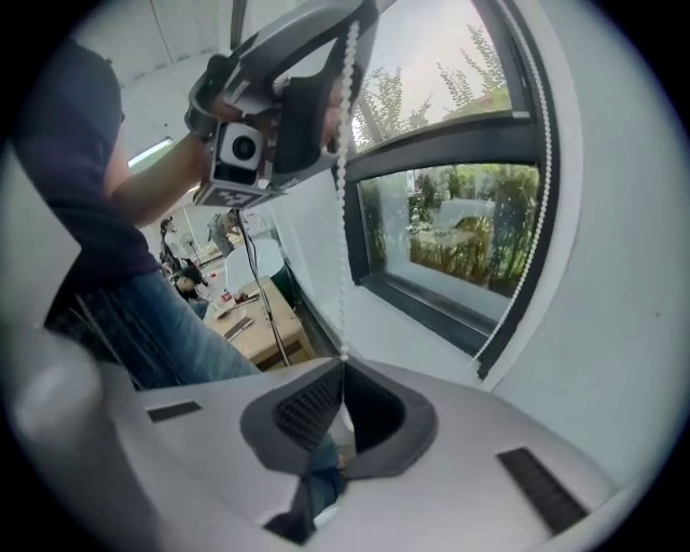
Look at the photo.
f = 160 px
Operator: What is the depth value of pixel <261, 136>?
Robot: 8.7 cm or so.
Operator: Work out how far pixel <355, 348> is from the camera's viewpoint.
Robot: It's 62.5 cm away.
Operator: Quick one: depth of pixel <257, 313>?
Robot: 73.5 cm.
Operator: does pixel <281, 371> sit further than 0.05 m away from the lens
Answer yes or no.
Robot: Yes.
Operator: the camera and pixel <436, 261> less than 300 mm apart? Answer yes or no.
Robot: No.
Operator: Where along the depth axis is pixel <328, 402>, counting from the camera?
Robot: Around 8.4 cm.
